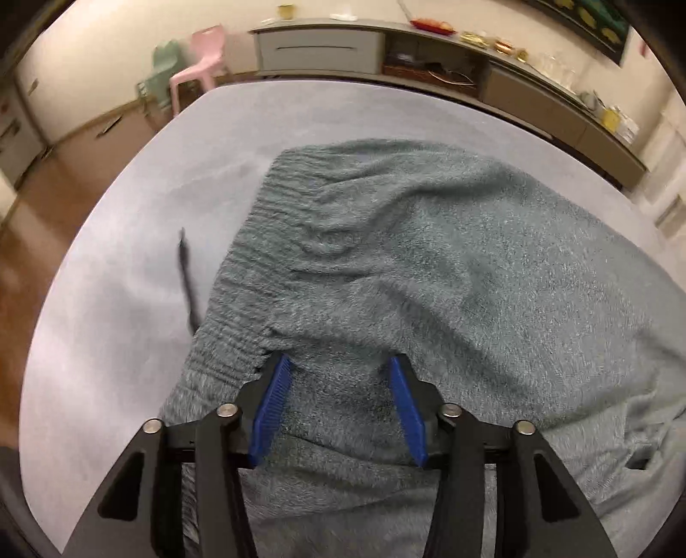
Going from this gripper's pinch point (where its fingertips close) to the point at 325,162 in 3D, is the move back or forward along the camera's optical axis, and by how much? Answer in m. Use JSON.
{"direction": "forward", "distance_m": 0.050}

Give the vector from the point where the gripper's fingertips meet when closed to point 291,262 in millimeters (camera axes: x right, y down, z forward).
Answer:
(-26, -50, 12)

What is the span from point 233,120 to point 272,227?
0.667ft

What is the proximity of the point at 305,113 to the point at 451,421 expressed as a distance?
303mm

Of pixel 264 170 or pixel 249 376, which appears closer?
pixel 249 376

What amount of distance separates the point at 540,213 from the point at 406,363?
6.82 inches

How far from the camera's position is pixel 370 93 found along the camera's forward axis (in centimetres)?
27.0

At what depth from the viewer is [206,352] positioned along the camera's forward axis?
120 mm

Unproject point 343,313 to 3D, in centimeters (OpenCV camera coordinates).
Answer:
(0.2, 1.1, 12.7)

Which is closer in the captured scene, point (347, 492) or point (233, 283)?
point (347, 492)

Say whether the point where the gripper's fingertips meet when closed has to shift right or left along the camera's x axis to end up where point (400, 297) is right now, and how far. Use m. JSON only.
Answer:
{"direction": "right", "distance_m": 0.031}

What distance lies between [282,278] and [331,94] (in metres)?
0.272

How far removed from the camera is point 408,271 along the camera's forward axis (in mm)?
140

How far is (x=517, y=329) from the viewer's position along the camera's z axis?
12.5 centimetres

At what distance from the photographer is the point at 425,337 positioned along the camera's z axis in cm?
12.7

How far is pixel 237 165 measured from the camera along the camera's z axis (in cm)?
20.9

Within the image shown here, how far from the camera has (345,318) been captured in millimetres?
126

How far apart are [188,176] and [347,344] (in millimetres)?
217

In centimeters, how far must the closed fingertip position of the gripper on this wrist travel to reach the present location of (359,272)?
4.6

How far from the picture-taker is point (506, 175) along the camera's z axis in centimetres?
16.8

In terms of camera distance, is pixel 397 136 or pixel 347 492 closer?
pixel 347 492

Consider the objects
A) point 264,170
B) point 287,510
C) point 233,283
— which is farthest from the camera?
point 264,170

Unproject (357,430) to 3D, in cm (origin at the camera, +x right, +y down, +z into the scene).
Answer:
(0.9, 6.6, 11.2)

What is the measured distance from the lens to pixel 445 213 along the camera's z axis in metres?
0.159

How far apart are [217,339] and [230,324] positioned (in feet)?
0.035

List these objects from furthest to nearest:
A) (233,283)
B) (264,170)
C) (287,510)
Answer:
(264,170), (233,283), (287,510)

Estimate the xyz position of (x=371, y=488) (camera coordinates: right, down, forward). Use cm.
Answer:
(1.5, 9.4, 9.9)
